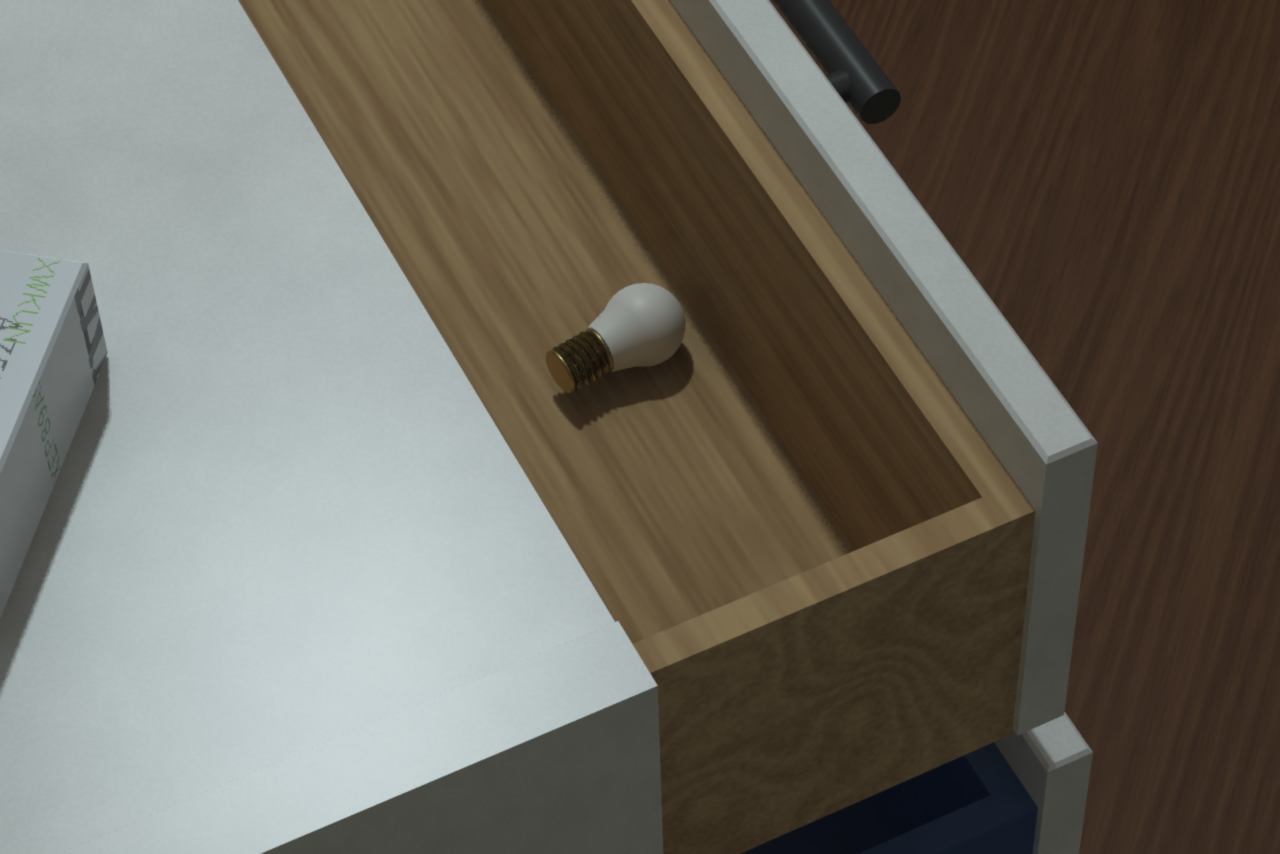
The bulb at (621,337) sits 84.4 centimeters from the camera.
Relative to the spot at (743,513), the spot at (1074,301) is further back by 69.2 centimeters.
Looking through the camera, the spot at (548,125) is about 90.9 centimeters away.
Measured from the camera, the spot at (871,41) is 162.2 centimeters away.
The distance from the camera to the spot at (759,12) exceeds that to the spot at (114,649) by 12.8 centimeters.
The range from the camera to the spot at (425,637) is 66.7 centimeters.
